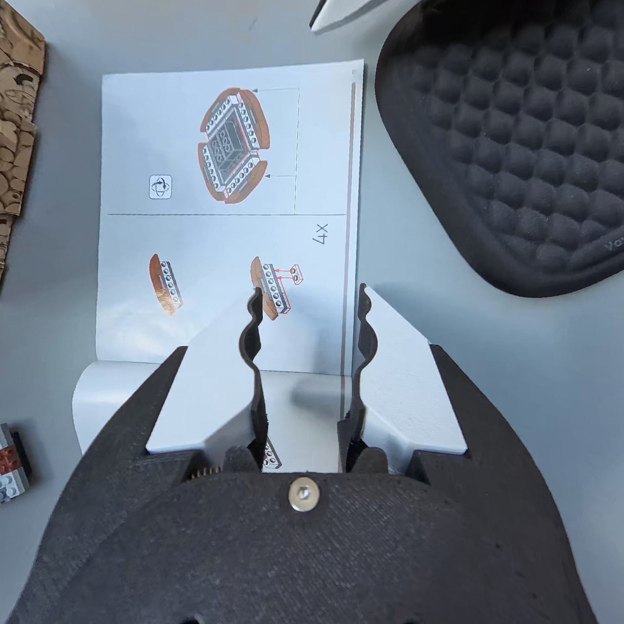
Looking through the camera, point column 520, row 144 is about 13.8 cm away.
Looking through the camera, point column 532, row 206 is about 13.7 cm away.
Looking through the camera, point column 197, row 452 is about 6.2 cm away.
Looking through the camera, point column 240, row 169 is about 17.2 cm away.
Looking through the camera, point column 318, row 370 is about 16.8 cm away.
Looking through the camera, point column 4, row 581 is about 19.3 cm away.
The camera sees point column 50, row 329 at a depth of 18.7 cm.
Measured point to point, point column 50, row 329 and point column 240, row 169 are 17.6 cm apart.
